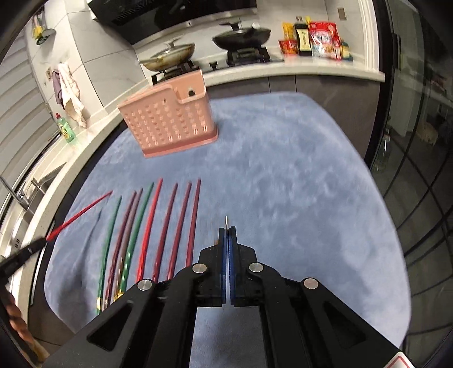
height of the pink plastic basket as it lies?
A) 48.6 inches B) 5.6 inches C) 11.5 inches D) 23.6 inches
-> B) 5.6 inches
